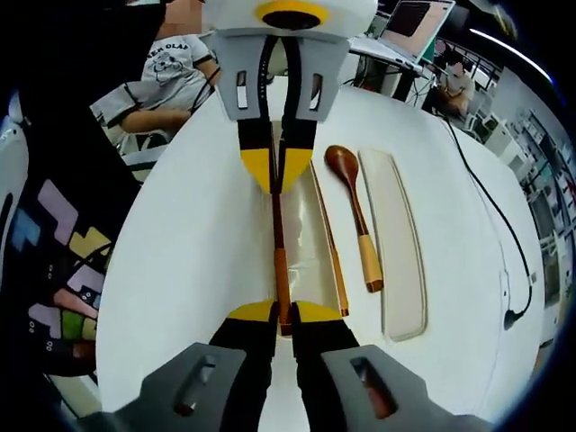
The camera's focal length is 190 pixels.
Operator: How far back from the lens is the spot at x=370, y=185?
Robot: It's 8.1 in away.
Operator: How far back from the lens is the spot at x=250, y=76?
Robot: It's 3.7 in away.
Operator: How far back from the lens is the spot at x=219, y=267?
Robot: It's 6.1 in away.
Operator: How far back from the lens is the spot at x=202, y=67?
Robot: It's 19.4 in away.
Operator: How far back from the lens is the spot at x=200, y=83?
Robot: It's 20.2 in away.
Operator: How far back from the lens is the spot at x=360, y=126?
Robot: It's 10.6 in away.
